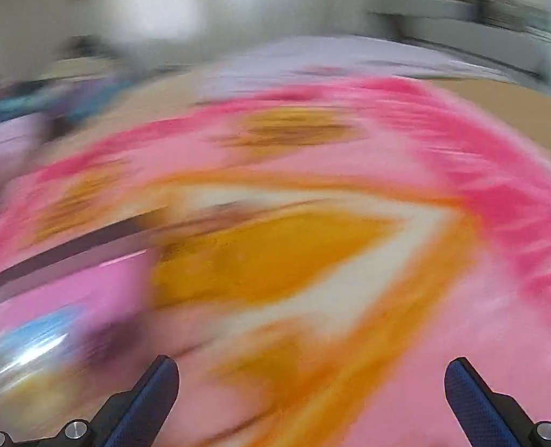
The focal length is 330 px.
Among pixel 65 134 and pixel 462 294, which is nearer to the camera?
pixel 462 294

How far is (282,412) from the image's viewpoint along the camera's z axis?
16.2 cm

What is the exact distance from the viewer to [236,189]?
0.377 meters

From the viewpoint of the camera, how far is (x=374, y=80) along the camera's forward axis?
64.3 cm

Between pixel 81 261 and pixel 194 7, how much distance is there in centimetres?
252.3

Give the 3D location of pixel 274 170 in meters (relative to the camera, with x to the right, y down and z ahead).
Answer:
(-0.002, -0.063, 0.392)

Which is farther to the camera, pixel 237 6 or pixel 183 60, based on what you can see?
pixel 183 60

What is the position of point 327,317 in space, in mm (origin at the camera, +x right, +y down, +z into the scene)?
(34, 61, 208)

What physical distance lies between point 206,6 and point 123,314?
2.603 metres

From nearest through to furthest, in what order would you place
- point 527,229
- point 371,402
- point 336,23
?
point 371,402 → point 527,229 → point 336,23

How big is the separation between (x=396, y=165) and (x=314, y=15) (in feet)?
8.332

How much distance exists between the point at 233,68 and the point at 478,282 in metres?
1.181

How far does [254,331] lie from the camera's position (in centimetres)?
21.4

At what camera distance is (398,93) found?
54.9 centimetres

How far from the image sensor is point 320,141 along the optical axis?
0.435 metres

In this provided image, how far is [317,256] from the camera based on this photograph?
0.258 m

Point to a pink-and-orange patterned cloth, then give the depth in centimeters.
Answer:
(368, 426), 14.3 centimeters

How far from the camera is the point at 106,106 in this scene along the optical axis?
1.204m
